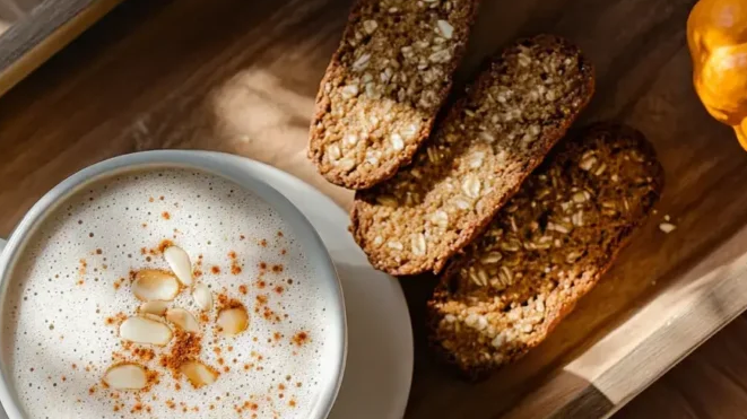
Quick question, how long is the biscotti slice at column 543, row 250?
Around 10.0 centimetres
I'd like to know the width of the biscotti slice at column 543, row 250.
Around 4.0 centimetres
